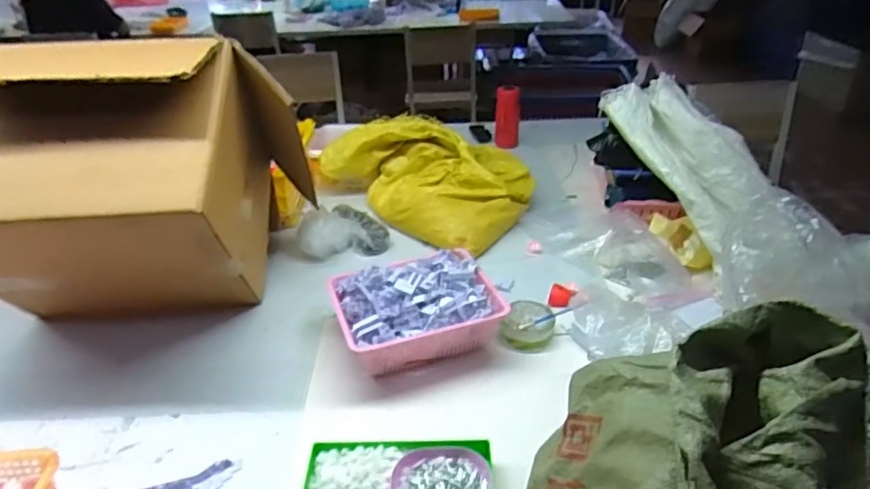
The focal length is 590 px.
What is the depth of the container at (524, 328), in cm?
102.6
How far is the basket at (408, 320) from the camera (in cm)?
100.6
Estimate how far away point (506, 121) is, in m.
1.679
